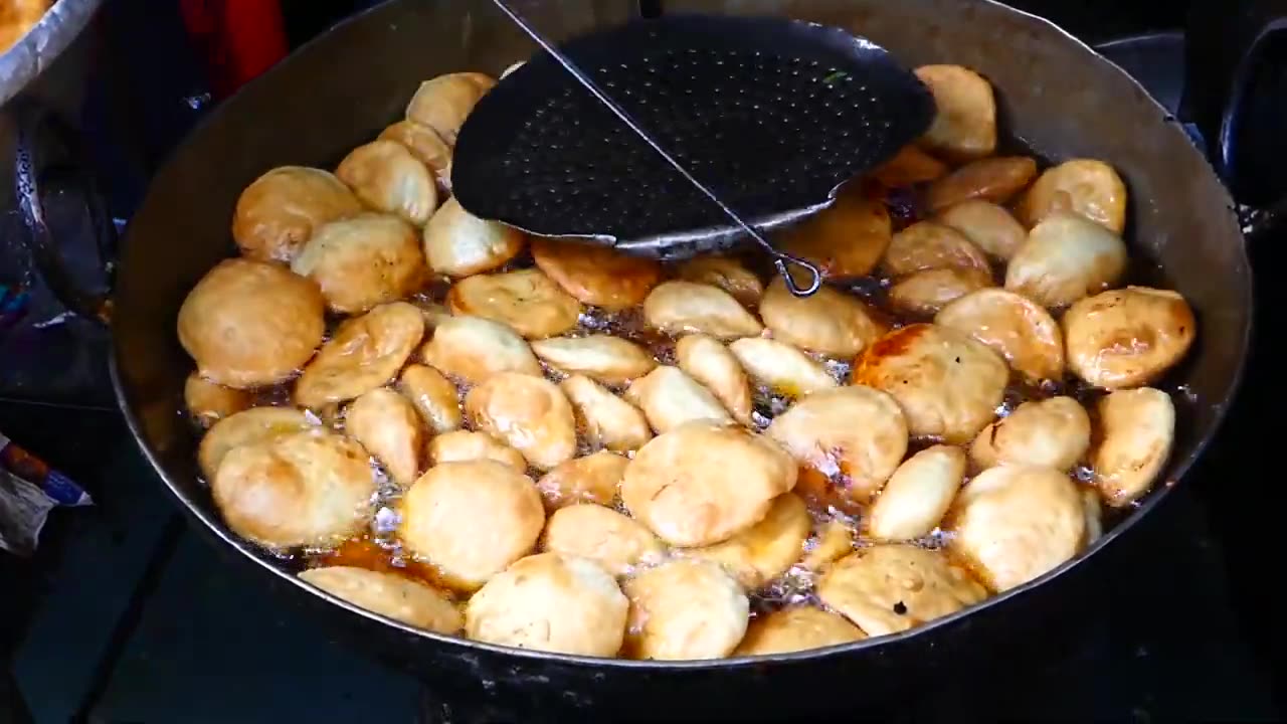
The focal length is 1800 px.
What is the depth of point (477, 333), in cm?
93.4
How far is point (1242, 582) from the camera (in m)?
1.041
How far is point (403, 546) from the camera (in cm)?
87.0
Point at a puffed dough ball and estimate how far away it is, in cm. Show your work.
Position in the image: (706, 482)
Opposite edges: (621, 498), (794, 467)
Span in pixels = sqrt((794 - 621)^2 + (498 - 467)^2) = 176 px
Real span ≈ 8.3 cm
Distance = focal length * real span / span in pixels = 1800 * 8.3 / 176 = 84.9 cm
